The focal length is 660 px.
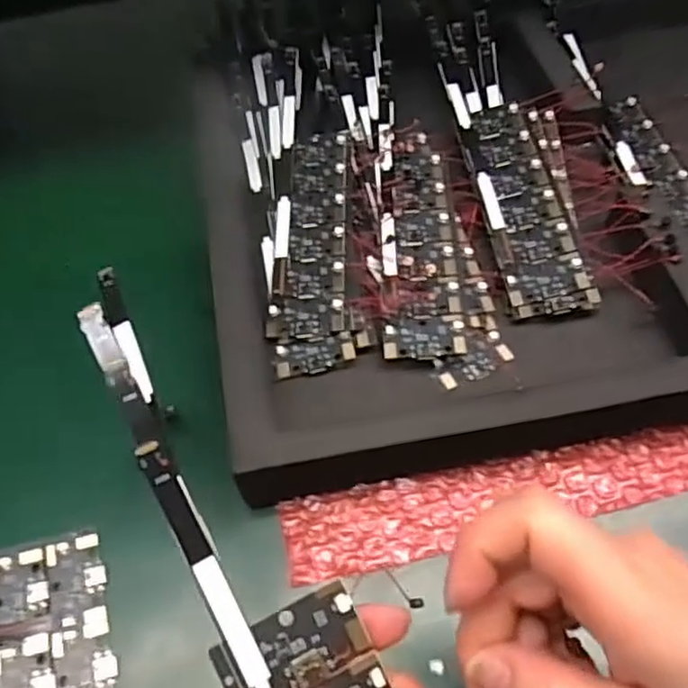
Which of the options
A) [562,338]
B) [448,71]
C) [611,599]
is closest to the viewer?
[611,599]

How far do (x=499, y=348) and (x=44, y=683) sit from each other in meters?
0.231

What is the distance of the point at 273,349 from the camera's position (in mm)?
308

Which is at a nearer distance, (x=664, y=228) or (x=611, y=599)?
(x=611, y=599)

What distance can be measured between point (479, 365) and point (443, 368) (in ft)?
0.054

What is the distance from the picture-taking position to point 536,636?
178 mm

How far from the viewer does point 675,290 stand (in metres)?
0.297

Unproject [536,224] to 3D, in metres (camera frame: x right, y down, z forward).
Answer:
(0.096, -0.060, 0.331)

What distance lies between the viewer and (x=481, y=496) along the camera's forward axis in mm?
283

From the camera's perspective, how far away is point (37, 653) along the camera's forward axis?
0.254 m

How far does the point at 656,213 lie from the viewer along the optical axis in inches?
12.45

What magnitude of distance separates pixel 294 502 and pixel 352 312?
9.0cm

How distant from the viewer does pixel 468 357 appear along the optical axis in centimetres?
30.5

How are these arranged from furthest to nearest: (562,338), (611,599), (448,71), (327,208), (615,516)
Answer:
(448,71)
(327,208)
(562,338)
(615,516)
(611,599)

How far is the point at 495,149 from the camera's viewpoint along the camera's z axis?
360mm

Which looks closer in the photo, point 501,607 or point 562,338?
point 501,607

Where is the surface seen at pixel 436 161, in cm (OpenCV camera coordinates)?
(5.0, -10.0, 36.0)

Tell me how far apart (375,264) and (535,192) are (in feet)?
0.310

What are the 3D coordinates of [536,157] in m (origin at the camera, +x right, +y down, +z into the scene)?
(0.102, -0.100, 0.352)

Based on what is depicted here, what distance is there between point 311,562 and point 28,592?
4.50 inches

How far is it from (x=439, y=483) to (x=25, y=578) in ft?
0.577

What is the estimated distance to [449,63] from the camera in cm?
39.5

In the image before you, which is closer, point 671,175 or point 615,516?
point 615,516
